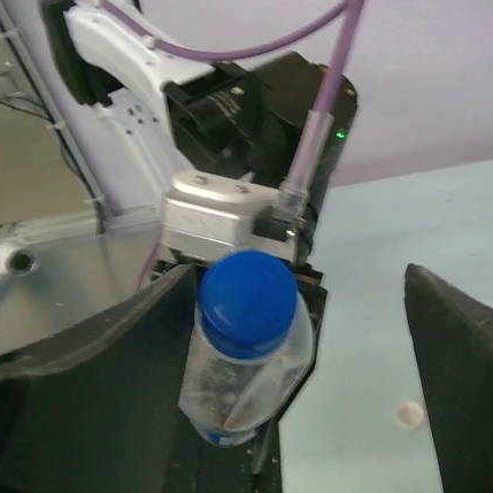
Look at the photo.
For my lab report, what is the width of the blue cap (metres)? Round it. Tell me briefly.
I'd estimate 0.03 m.

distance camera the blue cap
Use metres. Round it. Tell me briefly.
Around 0.14 m.

